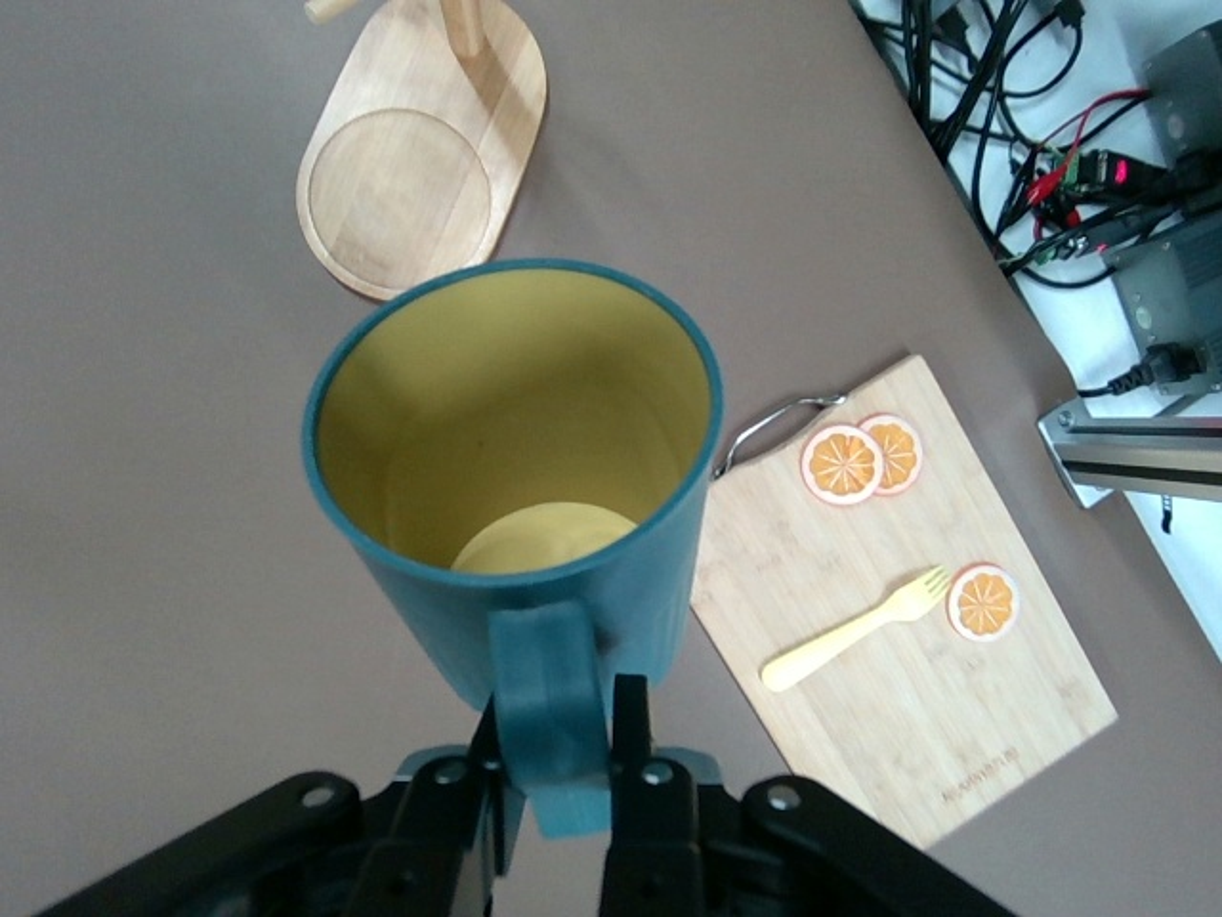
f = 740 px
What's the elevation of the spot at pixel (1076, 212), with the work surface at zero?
0 millimeters

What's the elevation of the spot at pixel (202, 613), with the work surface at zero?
0 millimeters

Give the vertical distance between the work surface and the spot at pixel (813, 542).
16 millimeters

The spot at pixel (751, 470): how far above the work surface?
16 millimeters

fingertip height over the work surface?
368 millimeters

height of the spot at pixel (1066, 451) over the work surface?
19 millimeters

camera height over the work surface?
529 millimeters

